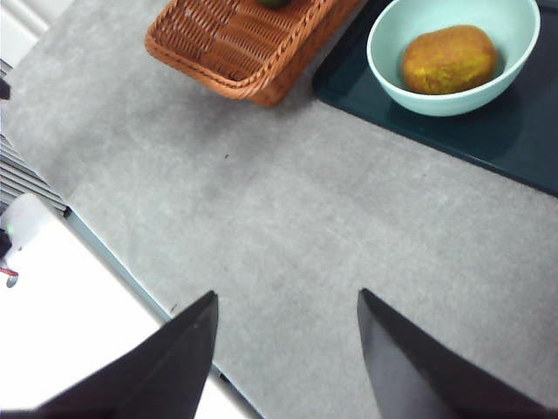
[INFO] fingertip aim correction toward the green bowl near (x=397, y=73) (inches; use signs: + is left and down): [-3.8, -2.3]
[INFO] gripper-frame vertical shift to the brown fruit (inches; positive means down): -2.7
[INFO] the brown fruit left-right offset from the jaws (inches; count left as positive): -4.8
[INFO] the green bowl axial distance ahead of gripper (inches): 10.0
[INFO] the brown fruit offset from fingertips along pointing direction (inches): 8.5
